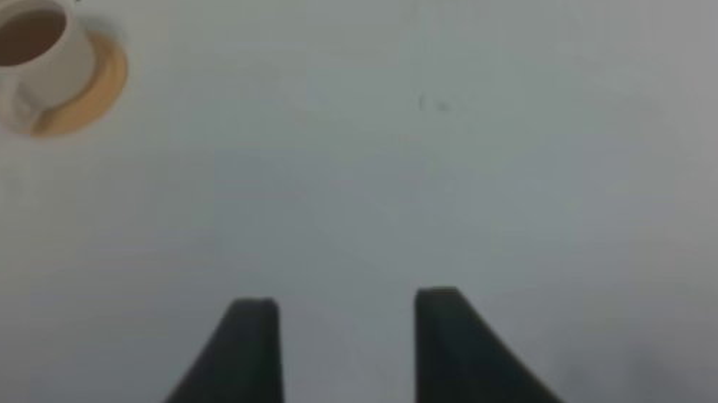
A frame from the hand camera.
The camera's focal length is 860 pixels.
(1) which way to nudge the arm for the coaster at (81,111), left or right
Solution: left
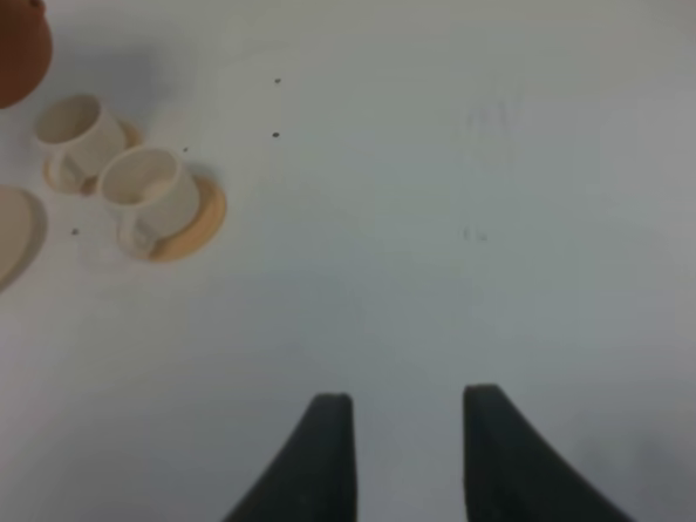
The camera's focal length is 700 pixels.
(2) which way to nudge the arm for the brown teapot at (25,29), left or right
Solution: left
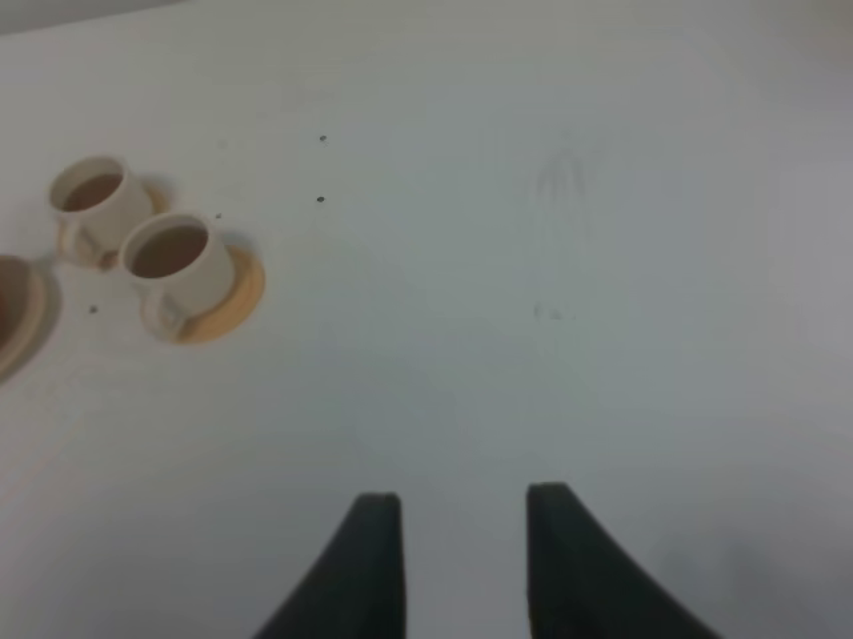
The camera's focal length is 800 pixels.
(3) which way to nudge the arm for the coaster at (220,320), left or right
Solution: left
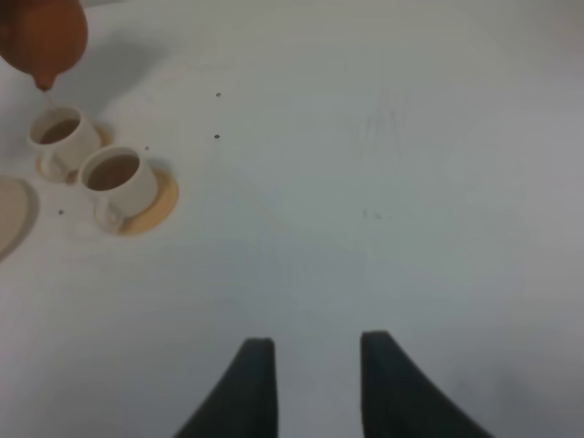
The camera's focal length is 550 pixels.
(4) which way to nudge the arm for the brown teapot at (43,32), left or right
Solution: left
